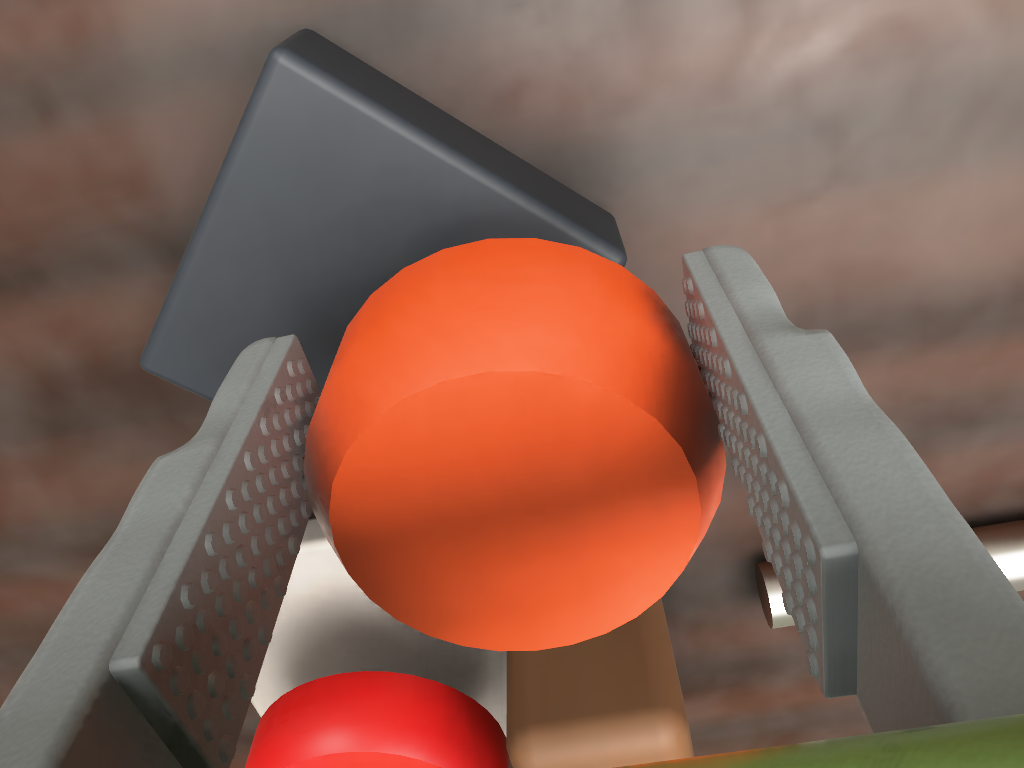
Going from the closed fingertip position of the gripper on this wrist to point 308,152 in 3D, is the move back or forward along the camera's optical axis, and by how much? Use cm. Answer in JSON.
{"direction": "forward", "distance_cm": 2.4}

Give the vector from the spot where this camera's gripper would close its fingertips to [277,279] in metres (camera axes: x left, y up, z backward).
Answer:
(0.052, 0.015, -0.039)

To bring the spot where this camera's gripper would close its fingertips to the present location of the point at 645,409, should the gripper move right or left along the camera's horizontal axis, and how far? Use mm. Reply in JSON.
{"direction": "right", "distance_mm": 21}

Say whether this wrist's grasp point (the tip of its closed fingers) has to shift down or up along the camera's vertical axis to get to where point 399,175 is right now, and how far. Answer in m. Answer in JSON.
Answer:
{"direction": "up", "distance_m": 0.036}

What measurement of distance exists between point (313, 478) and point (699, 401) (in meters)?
0.060

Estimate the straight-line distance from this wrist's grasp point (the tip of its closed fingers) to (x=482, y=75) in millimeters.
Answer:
78

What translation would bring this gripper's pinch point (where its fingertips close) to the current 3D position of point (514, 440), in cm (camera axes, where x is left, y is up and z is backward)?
(-0.3, -1.8, 3.5)

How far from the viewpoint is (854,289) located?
22.0 cm

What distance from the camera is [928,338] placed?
0.750 feet

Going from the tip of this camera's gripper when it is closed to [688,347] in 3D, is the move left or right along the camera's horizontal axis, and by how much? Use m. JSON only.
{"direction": "right", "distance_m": 0.031}

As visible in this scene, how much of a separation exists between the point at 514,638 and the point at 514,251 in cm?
6.4

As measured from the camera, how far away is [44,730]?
0.240ft

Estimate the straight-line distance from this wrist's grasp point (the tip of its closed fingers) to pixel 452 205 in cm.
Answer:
4.4

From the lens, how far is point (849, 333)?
0.228 metres

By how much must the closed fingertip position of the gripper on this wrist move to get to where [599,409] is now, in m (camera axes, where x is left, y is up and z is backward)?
(-0.015, -0.013, 0.038)

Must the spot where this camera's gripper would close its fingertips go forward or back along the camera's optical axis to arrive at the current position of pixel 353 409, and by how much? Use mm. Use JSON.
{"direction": "back", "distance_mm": 33}

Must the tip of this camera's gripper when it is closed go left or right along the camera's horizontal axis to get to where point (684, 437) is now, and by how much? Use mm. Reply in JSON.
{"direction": "right", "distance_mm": 27}

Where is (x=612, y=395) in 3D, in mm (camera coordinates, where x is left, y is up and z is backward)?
(-14, -2, -107)

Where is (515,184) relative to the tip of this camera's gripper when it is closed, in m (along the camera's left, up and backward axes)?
(-0.003, 0.035, -0.031)

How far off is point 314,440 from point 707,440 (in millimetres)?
59
